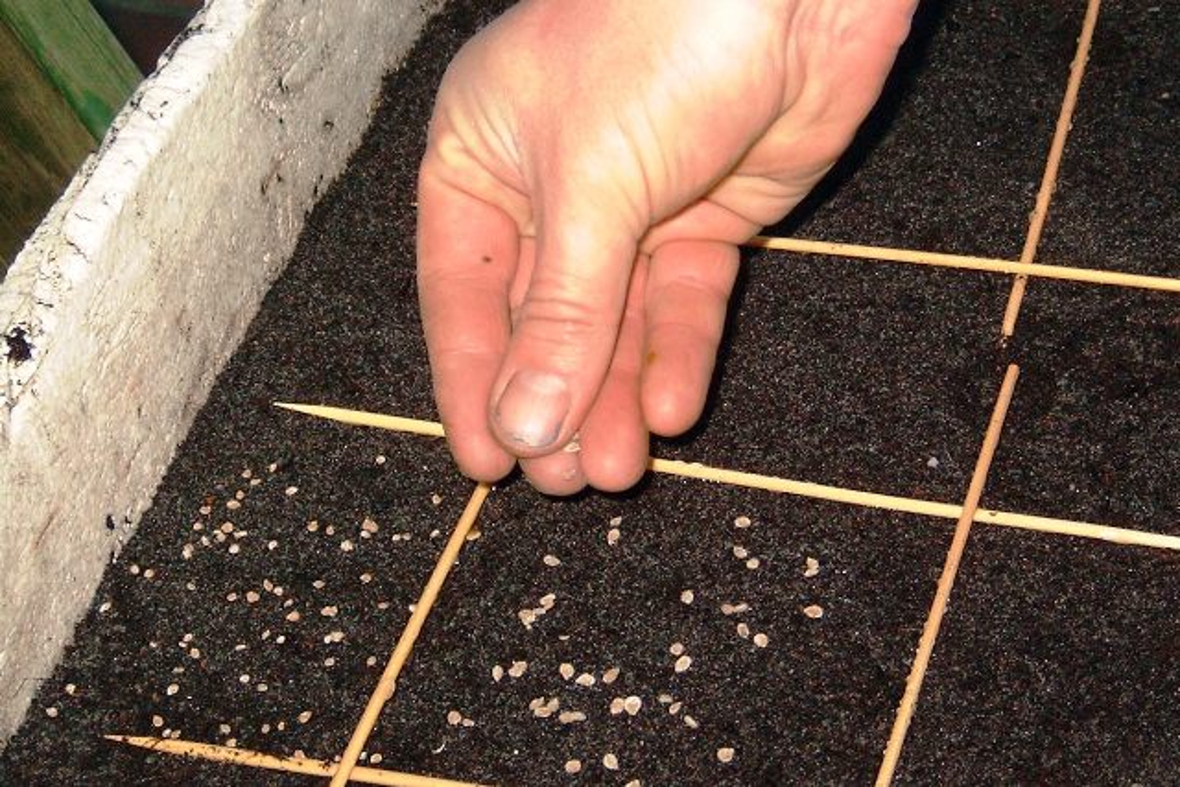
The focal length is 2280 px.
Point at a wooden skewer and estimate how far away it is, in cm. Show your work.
Position in the image: (367, 419)
Opposite edges: (275, 404), (441, 430)
Apparent size = √((441 - 275)² + (430 - 404)²) = 168 px
Actual size ≈ 4.2 cm
Depth = focal length × actual size / apparent size = 2280 × 4.2 / 168 = 57.0 cm
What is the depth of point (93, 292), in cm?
52.7
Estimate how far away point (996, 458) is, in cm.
54.8
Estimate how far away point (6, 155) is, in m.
0.61
